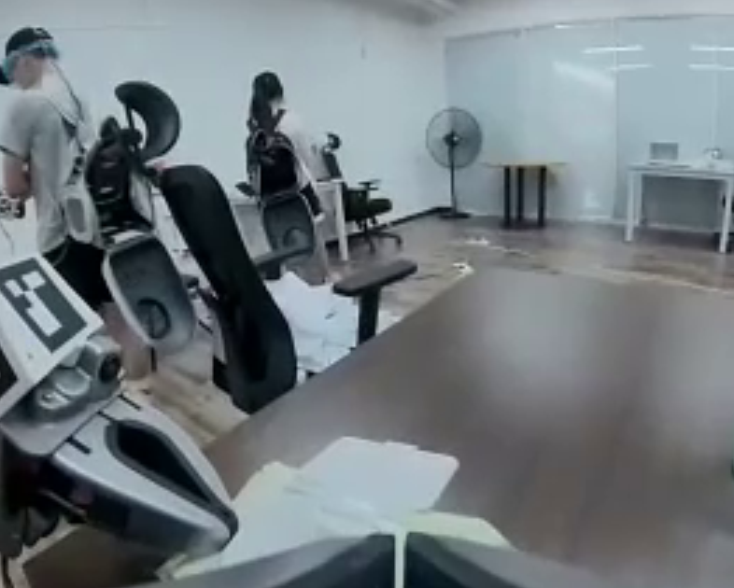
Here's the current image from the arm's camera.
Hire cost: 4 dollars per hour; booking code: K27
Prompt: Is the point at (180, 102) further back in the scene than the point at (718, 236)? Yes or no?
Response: No.

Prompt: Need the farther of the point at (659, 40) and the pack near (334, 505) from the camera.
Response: The point at (659, 40).

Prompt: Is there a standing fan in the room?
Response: Yes, near the back corner.

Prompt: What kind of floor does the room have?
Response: The room has a brown floor that looks like wood.

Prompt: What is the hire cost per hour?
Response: The hire cost is 4 dollars per hour.

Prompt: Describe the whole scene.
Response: A brown tabletop fills much of the foreground, with pale sheets or cloths at its near edge and a grey device carrying a black-and-white marker on the left. Behind it are a black office chair and two people wearing gear on their backs, facing away. At the back of the white-walled room are a fan, a small table with dark legs and a white desk.

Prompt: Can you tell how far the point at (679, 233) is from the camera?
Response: 12.5 ft.

